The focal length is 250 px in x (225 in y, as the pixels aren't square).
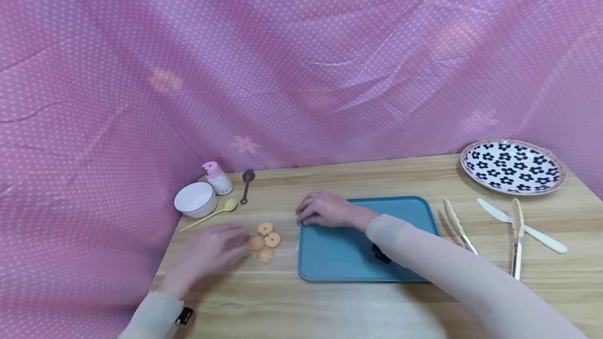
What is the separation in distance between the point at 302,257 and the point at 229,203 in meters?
0.29

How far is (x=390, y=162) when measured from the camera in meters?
0.74

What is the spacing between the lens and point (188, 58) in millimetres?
495

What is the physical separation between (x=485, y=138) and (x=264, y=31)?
62.6 centimetres

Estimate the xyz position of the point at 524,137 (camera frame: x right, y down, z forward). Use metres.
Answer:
(0.602, -0.094, 0.686)

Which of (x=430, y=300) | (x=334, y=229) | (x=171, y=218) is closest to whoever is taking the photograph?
(x=430, y=300)

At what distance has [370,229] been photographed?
0.46 m

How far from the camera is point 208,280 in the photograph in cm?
56.5

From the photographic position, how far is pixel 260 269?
1.823 feet

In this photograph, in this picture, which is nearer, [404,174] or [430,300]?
[430,300]

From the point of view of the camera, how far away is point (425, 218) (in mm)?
567

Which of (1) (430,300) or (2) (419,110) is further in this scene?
(2) (419,110)

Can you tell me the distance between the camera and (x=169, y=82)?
561 millimetres

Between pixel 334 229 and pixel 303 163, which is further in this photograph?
pixel 303 163

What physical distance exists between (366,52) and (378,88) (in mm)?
89

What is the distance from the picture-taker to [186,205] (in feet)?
2.24

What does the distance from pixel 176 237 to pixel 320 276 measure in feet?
1.36

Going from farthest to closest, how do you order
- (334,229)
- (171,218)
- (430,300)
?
(171,218), (334,229), (430,300)

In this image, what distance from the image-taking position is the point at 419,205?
0.59 meters

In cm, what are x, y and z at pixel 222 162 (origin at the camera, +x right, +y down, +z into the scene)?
(-24.6, -2.5, 77.4)

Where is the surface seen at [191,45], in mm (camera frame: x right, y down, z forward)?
(-208, -259, 474)

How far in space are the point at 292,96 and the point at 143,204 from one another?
0.45 metres

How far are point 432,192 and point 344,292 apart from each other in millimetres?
343
